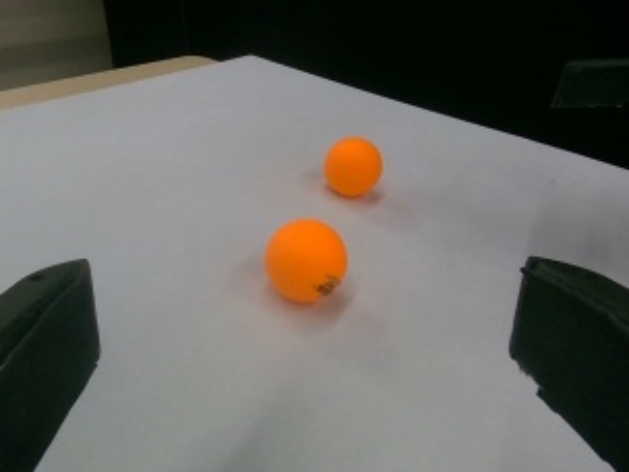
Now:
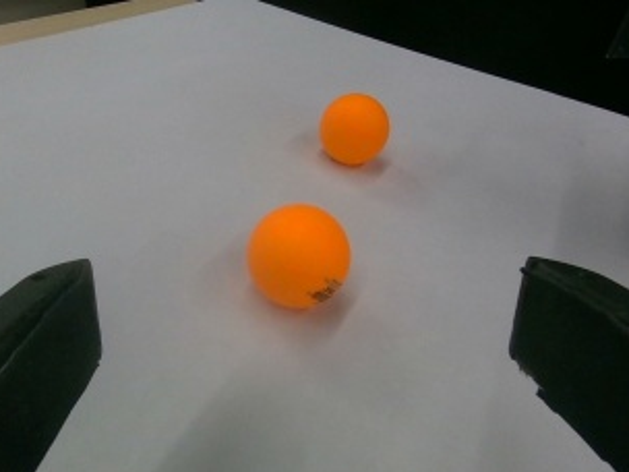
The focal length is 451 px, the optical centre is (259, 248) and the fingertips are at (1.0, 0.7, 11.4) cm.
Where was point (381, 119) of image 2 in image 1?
[376, 158]
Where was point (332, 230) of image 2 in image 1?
[332, 238]
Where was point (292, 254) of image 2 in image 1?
[300, 255]
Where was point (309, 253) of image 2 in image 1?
[313, 254]
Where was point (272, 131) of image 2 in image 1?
[283, 169]
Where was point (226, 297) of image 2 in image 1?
[246, 294]
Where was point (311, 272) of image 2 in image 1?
[315, 269]
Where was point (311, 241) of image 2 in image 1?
[315, 244]
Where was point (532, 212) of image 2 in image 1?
[510, 234]
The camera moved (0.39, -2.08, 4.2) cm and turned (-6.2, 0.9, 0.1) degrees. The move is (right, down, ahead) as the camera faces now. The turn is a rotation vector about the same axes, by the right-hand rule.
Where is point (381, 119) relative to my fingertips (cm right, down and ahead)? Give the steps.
Same point in image 1: (376, 158)
Lens distortion: small, but the parallax is too slight for a reliable depth
Depth by eye ≈ 24.6 cm
Right of the camera = (x − centre x) × depth / focal length = (381 − 259) × 24.6 / 451 = 6.7 cm
Down from the camera = (y − centre y) × depth / focal length = (119 − 248) × 24.6 / 451 = -7.0 cm
Offset = (right, down, depth) − fingertips = (6.7, -7.0, 24.6) − (1.0, 0.7, 11.4) = (5.7, -7.7, 13.2) cm
Is that point where the fingertips would close? no
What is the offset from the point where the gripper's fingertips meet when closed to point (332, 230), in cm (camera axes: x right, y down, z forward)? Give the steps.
Same point in image 1: (332, 238)
Lens distortion: small
Corrected for the turn = (332, 238) rotated by (6.2, -0.9, -0.1) degrees = (325, 189)
Parallax in y = 189 − 230 = -41 px
Pixels from centre = 189 − 248 = -59 px
Depth = (focal length × move down − pixels from centre × move ahead) / parallax = (451 × (-2.08) − (-59) × 4.2) / (-41) = (-938.08 − (-247.8)) / (-41) = -690.28 / (-41) = 16.8 cm
Right of the camera = (x − centre x) × depth / focal length = (332 − 259) × 16.8 / 451 = 2.7 cm
Down from the camera = (y − centre y) × depth / focal length = (230 − 248) × 16.8 / 451 = -0.7 cm
Offset = (right, down, depth) − fingertips = (2.7, -0.7, 16.8) − (1.0, 0.7, 11.4) = (1.7, -1.4, 5.4) cm
Is that point where the fingertips would close? no
